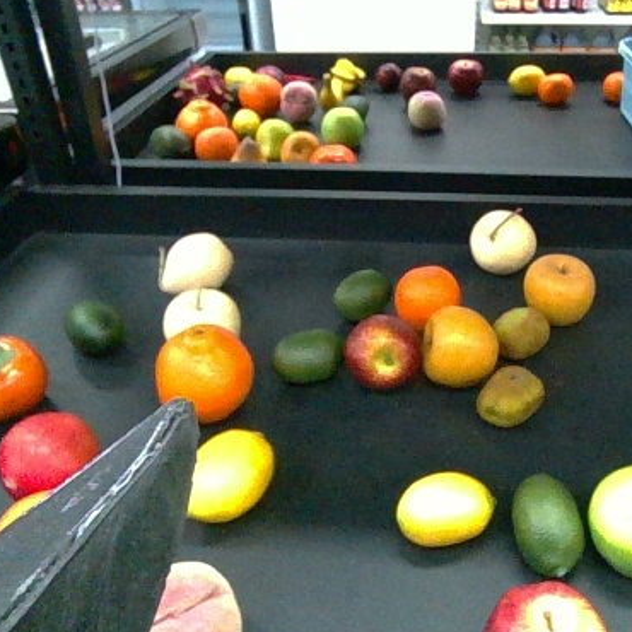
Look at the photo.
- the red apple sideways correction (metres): 0.07 right
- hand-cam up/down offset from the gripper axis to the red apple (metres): 0.34 down
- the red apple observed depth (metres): 0.43
